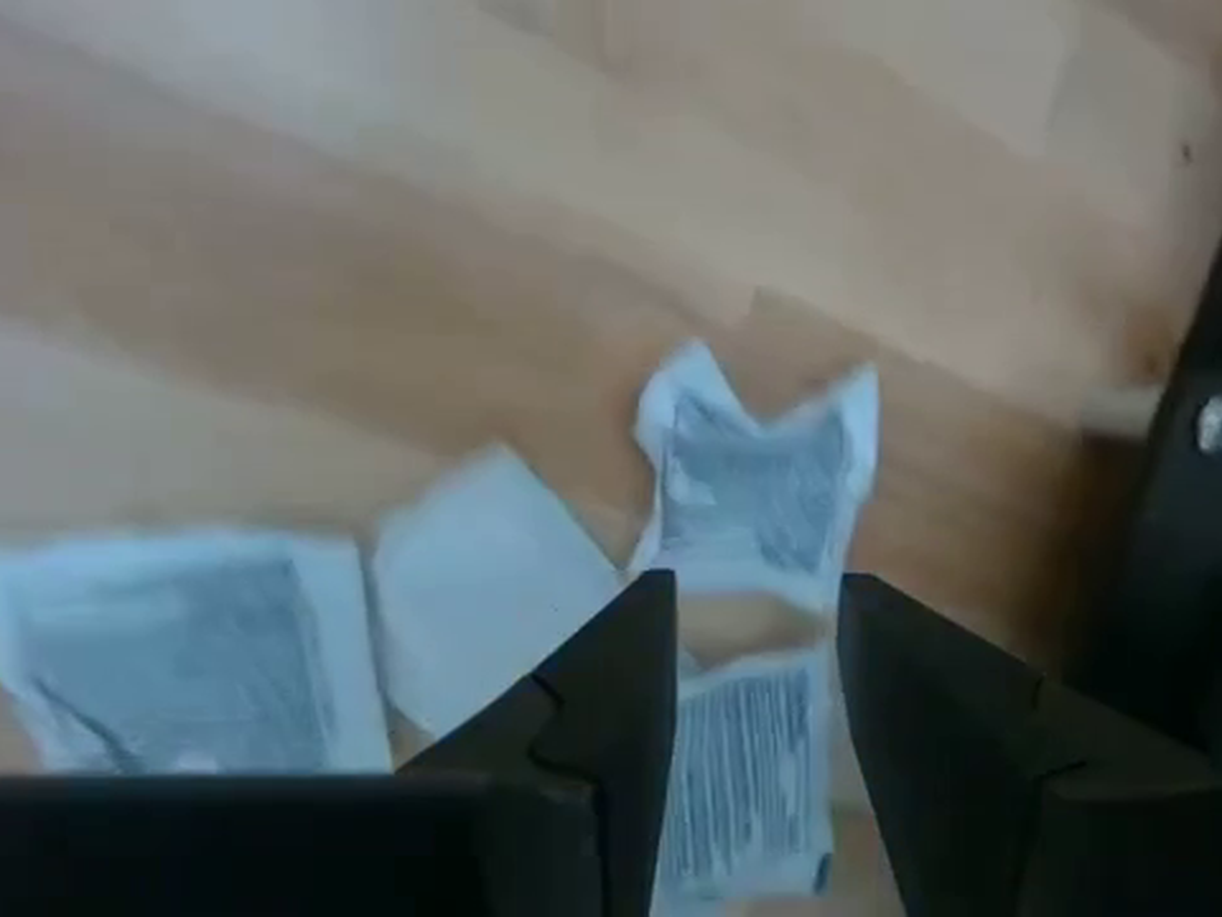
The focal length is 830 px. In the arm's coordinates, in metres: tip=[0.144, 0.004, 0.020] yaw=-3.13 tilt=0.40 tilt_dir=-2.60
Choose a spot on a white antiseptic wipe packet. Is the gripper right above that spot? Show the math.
White antiseptic wipe packet: pixel (762, 495)
Spot straight below the gripper: (686, 548)
Offset right in the image ≈ 0.013 m
Offset up in the image ≈ 0.008 m
Image right, in the arm's axes = (cos(yaw), sin(yaw)) = (cos(-3.13), sin(-3.13)) = (-1.000, -0.012)
Image up, in the arm's axes = (-sin(yaw), cos(yaw)) = (0.012, -1.000)
Move = offset right · image right + offset up · image up = 0.013 · (-1.000, -0.012) + 0.008 · (0.012, -1.000) = (-0.013, -0.008) m
Target = tip + move = (0.144, 0.004) + (-0.013, -0.008) = (0.131, -0.004) m
Length of the move = √((-0.013)² + (-0.008)²) = 0.015 m
Lined up (within 0.02 m)? 0.015 < 0.02, so yes
